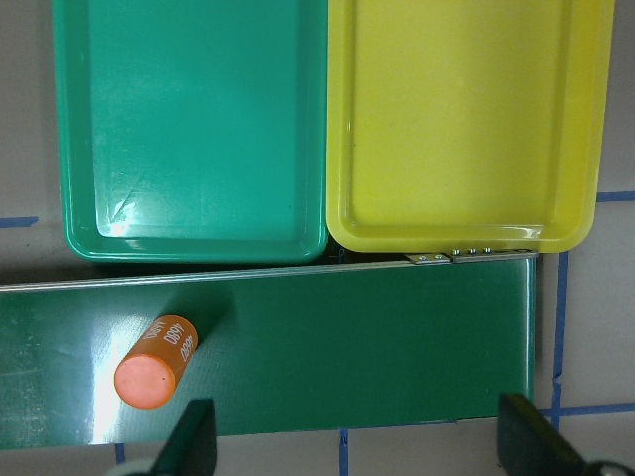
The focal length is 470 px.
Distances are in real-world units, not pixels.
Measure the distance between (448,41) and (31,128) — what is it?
0.415 metres

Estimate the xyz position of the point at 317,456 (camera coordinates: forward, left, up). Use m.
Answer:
(0.513, 0.000, -0.241)

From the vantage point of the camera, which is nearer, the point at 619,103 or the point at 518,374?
the point at 518,374

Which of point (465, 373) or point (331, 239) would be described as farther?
point (331, 239)

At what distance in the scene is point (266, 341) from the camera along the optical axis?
42.1cm

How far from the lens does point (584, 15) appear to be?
439 mm

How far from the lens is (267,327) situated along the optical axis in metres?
0.419

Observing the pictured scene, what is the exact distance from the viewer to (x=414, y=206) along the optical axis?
47.5 cm

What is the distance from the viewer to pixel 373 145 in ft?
1.524

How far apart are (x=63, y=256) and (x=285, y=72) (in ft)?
0.951

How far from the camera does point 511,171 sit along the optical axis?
47.5 centimetres

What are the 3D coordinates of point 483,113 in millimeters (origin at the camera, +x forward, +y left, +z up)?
(466, -166, 125)

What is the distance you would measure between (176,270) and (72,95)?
0.191 m

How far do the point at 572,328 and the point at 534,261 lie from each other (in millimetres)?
136

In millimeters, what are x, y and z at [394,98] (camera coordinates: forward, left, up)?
(459, -76, 138)

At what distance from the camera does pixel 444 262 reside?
418 millimetres

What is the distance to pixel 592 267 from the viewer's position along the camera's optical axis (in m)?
0.494

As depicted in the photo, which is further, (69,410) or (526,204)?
(526,204)

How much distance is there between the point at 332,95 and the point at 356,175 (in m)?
0.082

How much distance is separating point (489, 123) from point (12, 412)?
0.527 metres

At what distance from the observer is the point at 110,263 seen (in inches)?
18.56
